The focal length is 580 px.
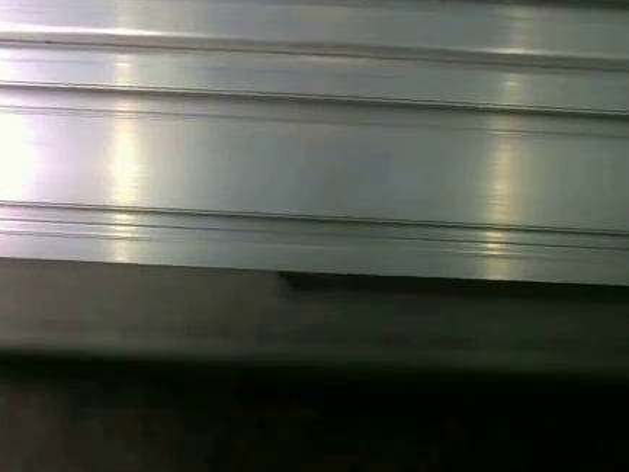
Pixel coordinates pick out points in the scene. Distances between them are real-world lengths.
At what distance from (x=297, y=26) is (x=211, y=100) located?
0.036 meters

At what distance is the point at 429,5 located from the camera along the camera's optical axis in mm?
179

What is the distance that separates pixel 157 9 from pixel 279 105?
0.159 feet

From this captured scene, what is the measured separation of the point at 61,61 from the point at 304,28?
0.076 m

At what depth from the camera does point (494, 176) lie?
18.1cm

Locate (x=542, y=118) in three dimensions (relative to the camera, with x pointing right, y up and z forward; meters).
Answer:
(0.070, 0.036, 0.181)

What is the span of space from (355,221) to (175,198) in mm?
56

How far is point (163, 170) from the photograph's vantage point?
0.177m

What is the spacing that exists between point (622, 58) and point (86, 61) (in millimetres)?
165

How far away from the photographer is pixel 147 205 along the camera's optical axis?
0.176 m

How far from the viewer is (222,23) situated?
17.9 centimetres

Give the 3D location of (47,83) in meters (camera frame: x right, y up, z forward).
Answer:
(-0.083, 0.048, 0.173)

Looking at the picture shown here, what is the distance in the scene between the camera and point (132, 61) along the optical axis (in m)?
0.175

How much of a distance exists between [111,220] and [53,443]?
0.220ft

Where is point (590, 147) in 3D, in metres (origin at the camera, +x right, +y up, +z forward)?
(0.085, 0.027, 0.181)

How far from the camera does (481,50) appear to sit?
7.07 inches

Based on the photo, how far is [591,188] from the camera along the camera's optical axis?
181 millimetres

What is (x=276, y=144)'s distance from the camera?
179mm
